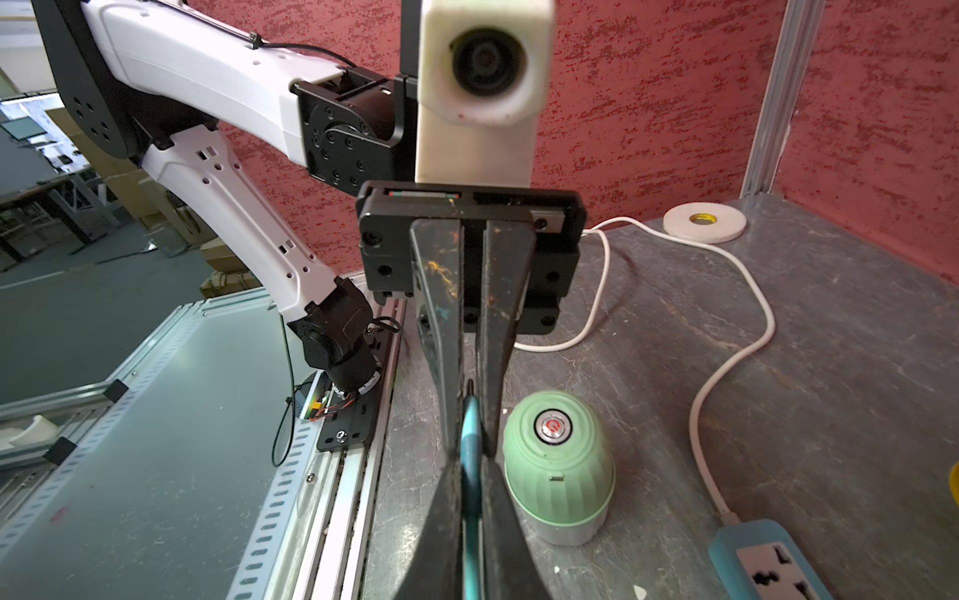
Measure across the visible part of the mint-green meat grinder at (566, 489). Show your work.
Real span ~ 12.4 cm
Edges: (535, 392), (583, 543)
Span in pixels = sqrt((583 - 535)**2 + (543 - 392)**2) = 158 px
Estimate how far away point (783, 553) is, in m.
0.238
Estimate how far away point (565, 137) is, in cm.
61.9
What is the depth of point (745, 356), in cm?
39.1
